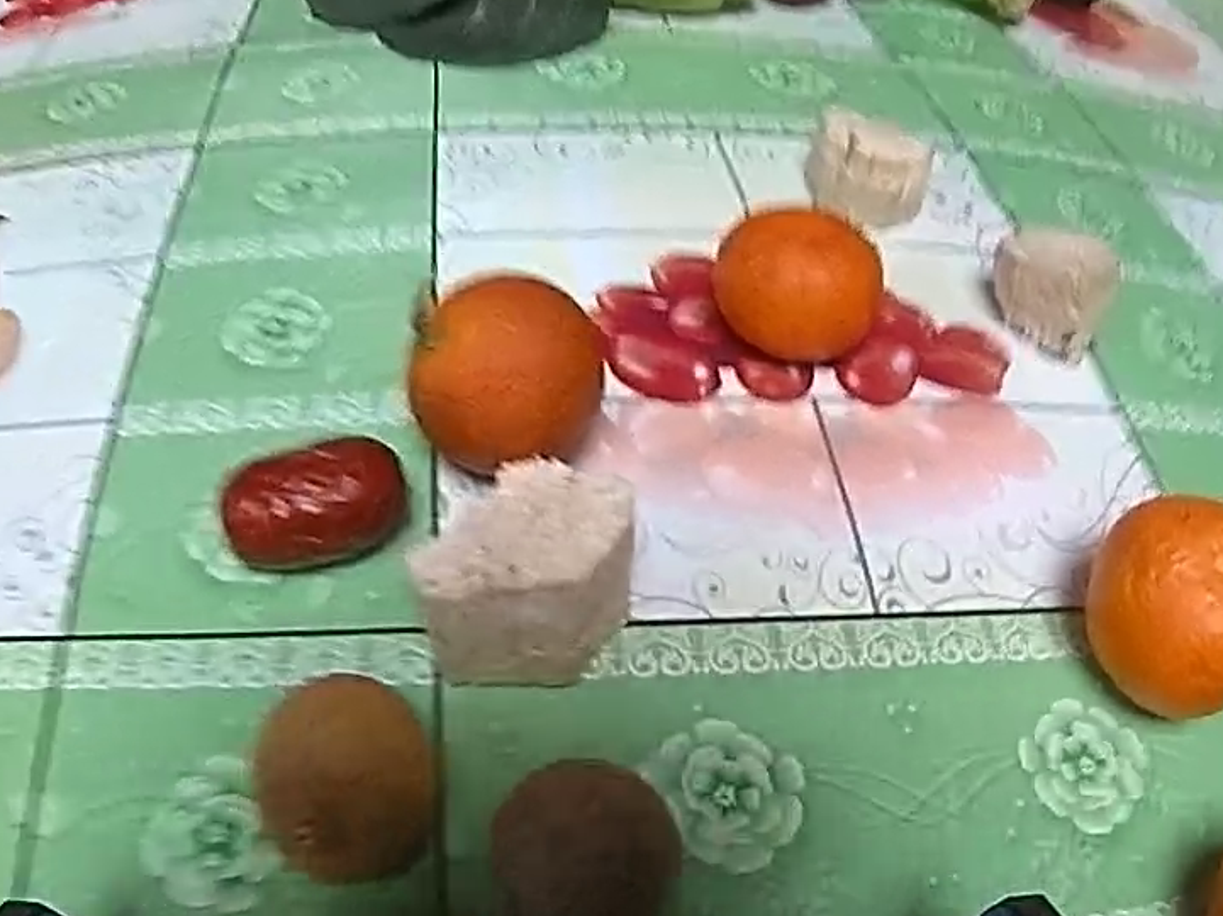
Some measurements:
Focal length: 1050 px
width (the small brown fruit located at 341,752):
2 cm
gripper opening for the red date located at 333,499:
2 cm
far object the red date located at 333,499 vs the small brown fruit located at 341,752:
the red date
